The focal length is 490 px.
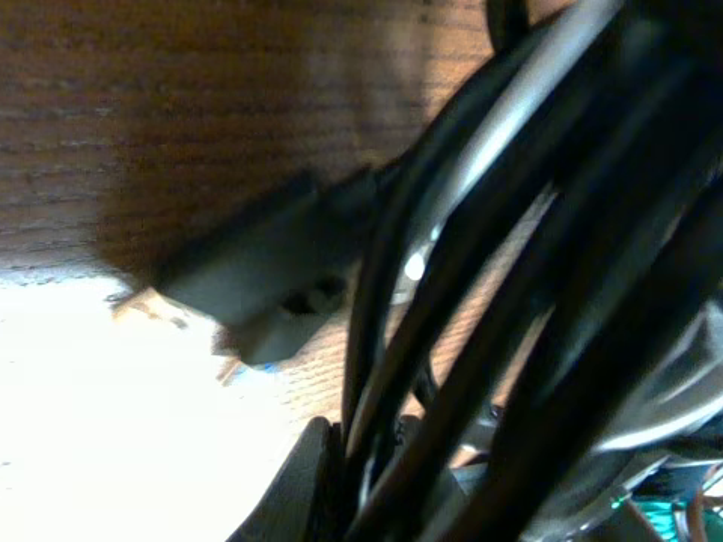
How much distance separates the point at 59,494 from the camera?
0.103m

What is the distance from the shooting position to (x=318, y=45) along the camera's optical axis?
2.64 inches

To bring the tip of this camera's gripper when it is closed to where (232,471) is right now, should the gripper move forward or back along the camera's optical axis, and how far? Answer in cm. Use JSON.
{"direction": "forward", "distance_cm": 3.9}

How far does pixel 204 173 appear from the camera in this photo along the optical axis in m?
0.071

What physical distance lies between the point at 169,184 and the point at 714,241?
0.068m

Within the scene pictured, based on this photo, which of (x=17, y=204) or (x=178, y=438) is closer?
(x=17, y=204)

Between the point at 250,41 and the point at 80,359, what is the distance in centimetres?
5.9

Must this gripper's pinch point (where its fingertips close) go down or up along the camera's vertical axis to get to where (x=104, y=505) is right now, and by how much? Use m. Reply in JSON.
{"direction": "down", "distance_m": 0.021}

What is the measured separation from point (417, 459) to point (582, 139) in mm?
48

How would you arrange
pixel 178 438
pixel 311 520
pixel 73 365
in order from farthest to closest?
pixel 178 438
pixel 73 365
pixel 311 520

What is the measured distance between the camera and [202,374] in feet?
0.330

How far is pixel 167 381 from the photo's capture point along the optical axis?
97 mm

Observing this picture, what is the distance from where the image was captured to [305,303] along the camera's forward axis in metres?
0.098

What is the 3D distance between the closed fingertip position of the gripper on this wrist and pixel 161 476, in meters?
0.056

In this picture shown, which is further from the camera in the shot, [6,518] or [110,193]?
[6,518]

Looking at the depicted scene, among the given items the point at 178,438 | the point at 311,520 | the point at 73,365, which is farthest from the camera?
the point at 178,438

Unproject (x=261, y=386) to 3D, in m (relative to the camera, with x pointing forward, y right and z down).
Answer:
(0.114, -0.023, 0.027)

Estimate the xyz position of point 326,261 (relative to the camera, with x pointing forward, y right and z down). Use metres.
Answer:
(0.093, -0.007, -0.002)

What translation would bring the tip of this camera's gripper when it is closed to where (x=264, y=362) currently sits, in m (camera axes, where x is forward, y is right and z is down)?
(0.012, -0.021, -0.014)

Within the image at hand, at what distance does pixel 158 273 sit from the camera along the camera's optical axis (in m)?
0.079

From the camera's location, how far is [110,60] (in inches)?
2.21

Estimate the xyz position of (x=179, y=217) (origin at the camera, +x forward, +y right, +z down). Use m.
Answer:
(0.074, -0.027, -0.008)

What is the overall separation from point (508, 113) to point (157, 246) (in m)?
0.056

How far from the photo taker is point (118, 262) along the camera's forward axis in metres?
0.074

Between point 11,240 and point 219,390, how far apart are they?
0.180 ft

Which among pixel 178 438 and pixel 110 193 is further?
pixel 178 438
